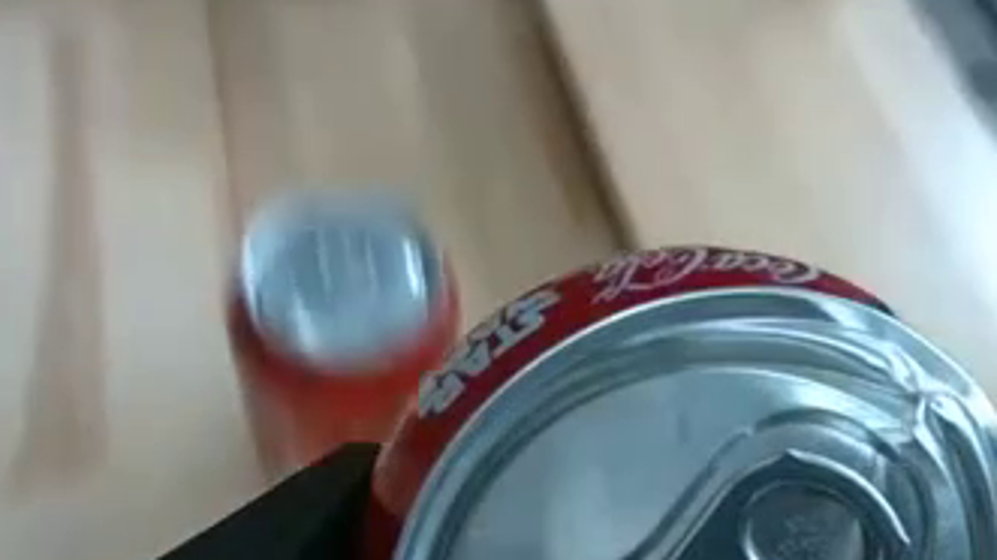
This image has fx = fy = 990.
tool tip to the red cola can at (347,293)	177 mm
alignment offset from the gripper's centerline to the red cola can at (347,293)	81 mm to the left, then 29 mm down
